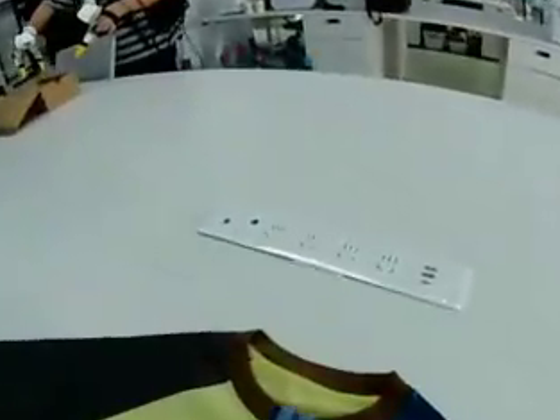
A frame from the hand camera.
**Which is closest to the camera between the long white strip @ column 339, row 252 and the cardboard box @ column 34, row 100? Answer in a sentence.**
I'd say the long white strip.

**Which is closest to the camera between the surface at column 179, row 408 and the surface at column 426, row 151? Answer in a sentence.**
I'd say the surface at column 179, row 408.

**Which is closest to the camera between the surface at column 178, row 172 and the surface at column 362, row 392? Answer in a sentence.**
I'd say the surface at column 362, row 392.

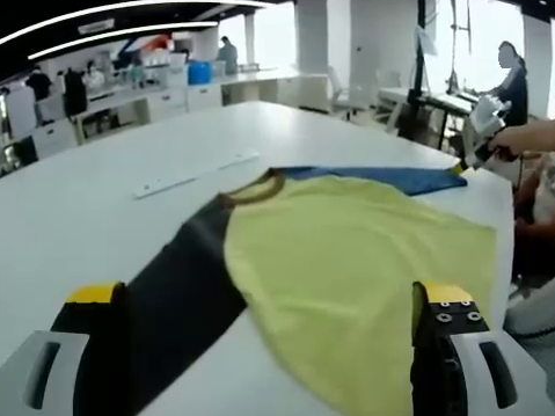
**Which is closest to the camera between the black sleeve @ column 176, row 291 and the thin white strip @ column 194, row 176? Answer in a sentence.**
I'd say the black sleeve.

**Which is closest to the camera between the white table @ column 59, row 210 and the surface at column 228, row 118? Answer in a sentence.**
I'd say the white table @ column 59, row 210.

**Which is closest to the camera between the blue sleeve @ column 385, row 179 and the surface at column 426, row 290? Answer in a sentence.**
I'd say the surface at column 426, row 290.

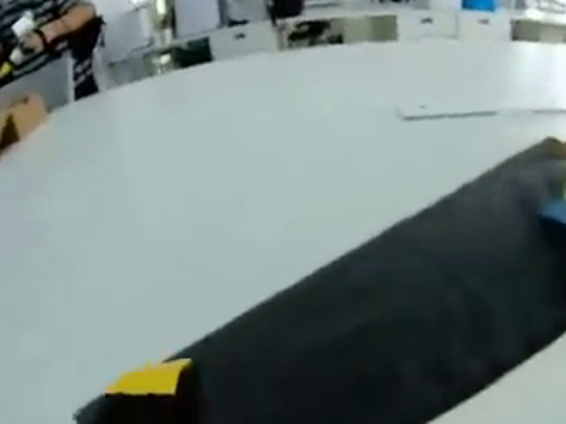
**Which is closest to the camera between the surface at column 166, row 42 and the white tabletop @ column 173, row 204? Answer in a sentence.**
I'd say the white tabletop @ column 173, row 204.

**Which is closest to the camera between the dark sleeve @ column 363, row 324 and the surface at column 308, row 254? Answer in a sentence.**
I'd say the dark sleeve @ column 363, row 324.

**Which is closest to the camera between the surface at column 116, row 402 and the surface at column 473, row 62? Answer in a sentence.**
I'd say the surface at column 116, row 402.

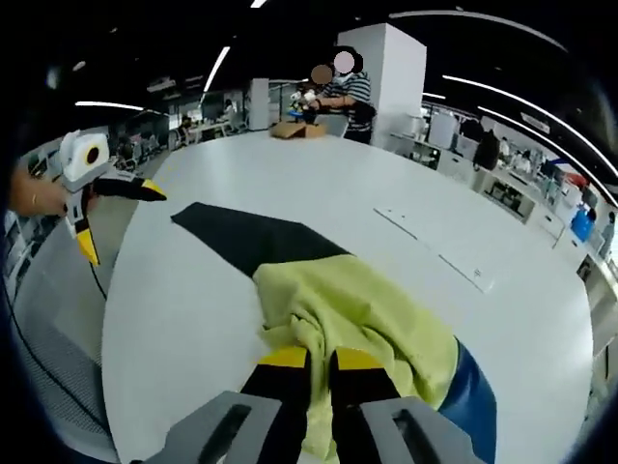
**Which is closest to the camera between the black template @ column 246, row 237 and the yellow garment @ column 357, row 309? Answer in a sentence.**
I'd say the yellow garment.

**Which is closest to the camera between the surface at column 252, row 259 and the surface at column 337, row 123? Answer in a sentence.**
I'd say the surface at column 252, row 259.

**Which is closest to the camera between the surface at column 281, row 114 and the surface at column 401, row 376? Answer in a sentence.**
I'd say the surface at column 401, row 376.

